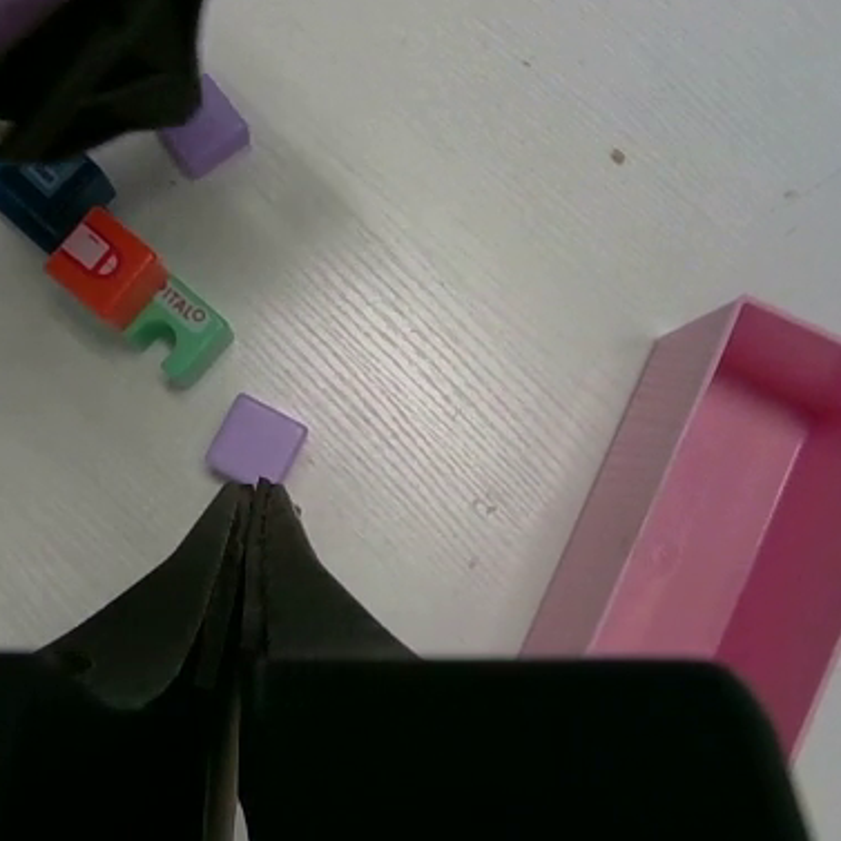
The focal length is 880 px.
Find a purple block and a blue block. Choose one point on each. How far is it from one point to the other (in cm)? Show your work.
Purple block: at (255, 449), depth ≈ 32.7 cm
Blue block: at (41, 199), depth ≈ 32.2 cm
Difference in the image plane ≈ 12.2 cm
Depth difference = 32.7 - 32.2 = 0.5 cm
Straight-line distance = √(difference in the image plane² + depth difference²) = √(12.2² + 0.5²) = 12.2 cm
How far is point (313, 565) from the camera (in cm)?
10.7
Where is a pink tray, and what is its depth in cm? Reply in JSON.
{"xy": [726, 540], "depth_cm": 34.6}
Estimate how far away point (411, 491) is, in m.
0.354
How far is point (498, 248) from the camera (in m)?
0.363
